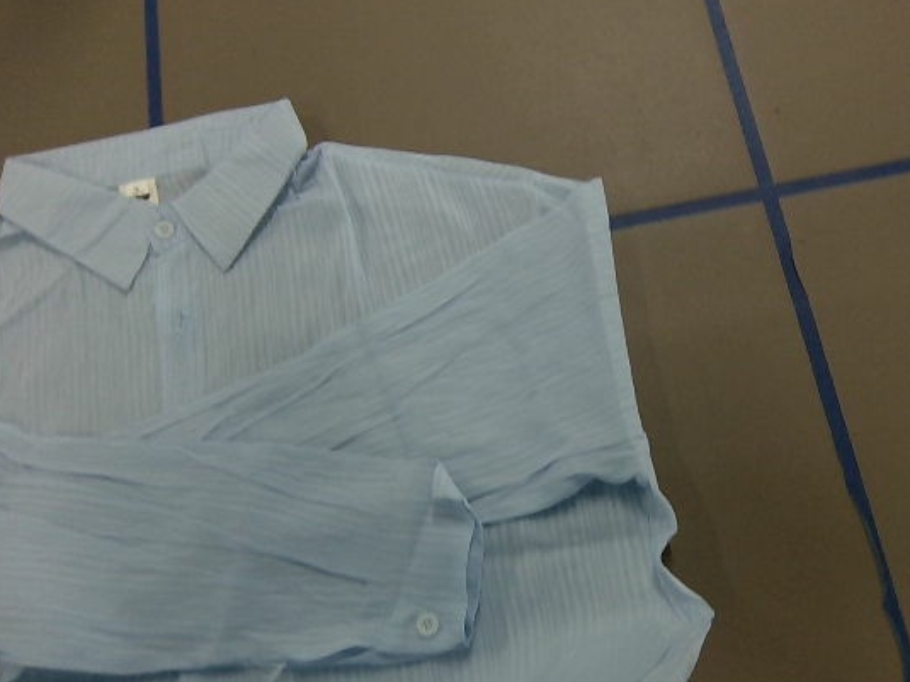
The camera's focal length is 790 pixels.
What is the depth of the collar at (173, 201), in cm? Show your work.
Real size ~ 17.7 cm
Edges: (30, 232), (288, 177)
Apparent size = sqrt((288 - 30)**2 + (232 - 177)**2) = 264 px
Depth = focal length * real size / apparent size = 790 * 17.7 / 264 = 53.0 cm
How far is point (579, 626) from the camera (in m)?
0.43
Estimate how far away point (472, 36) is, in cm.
55.5
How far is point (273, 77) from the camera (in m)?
0.56
